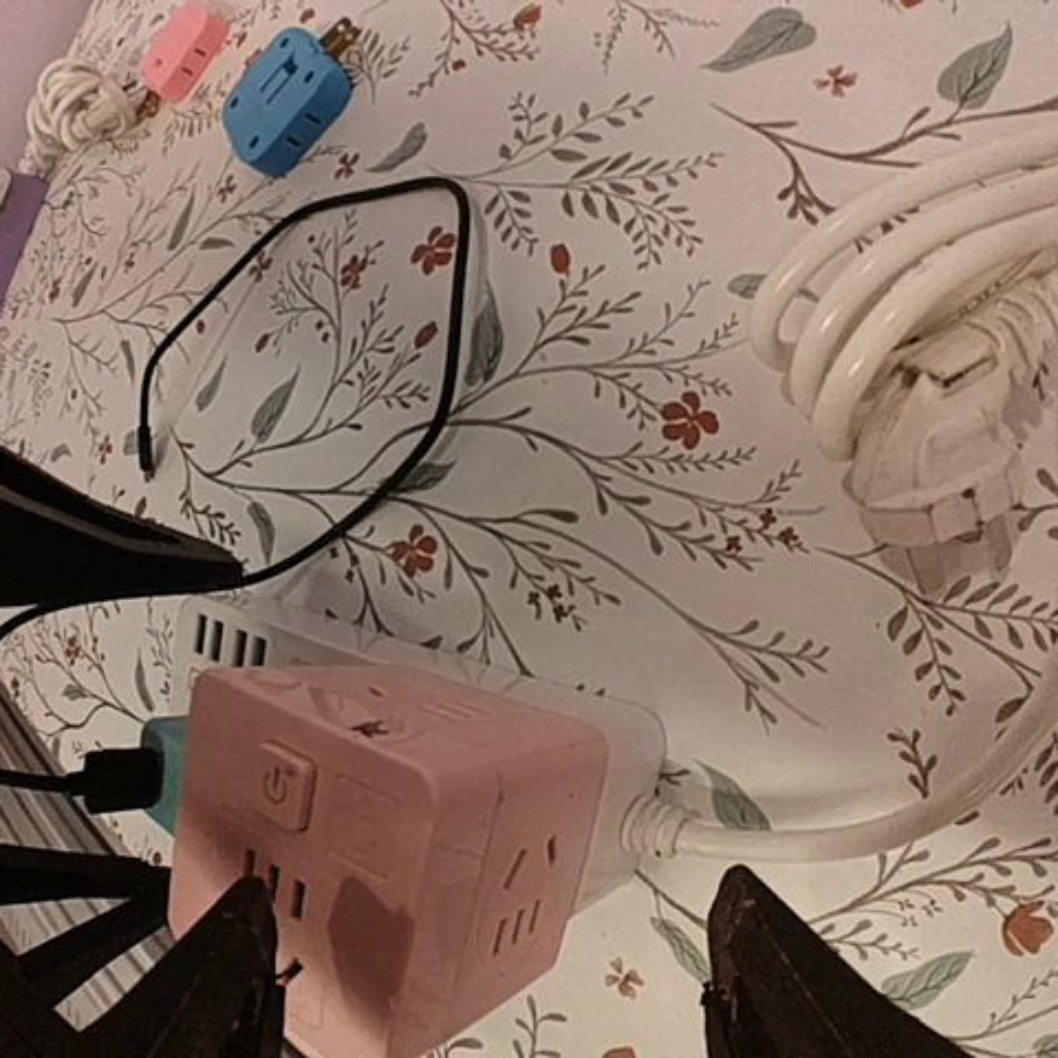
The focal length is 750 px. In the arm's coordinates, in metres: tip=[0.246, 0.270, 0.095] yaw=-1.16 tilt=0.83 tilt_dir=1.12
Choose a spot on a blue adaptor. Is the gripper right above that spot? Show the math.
Blue adaptor: pixel (285, 100)
Going straight down, the gripper lands at: (704, 794)
Gap right in the image ≈ -0.141 m
Gap up in the image ≈ 0.251 m
Image right, in the arm's axes = (cos(yaw), sin(yaw)) = (cos(-1.16), sin(-1.16)) = (0.399, -0.917)
Image up, in the arm's axes = (-sin(yaw), cos(yaw)) = (0.917, 0.399)
Move = gap right · image right + gap up · image up = -0.141 · (0.399, -0.917) + 0.251 · (0.917, 0.399) = (0.174, 0.229) m
Goal = tip + move = (0.246, 0.270) + (0.174, 0.229) = (0.420, 0.499) m
Length of the move = √(0.174² + 0.229²) = 0.288 m
Lined up (within 0.02 m)? 0.288 ≥ 0.02, so no
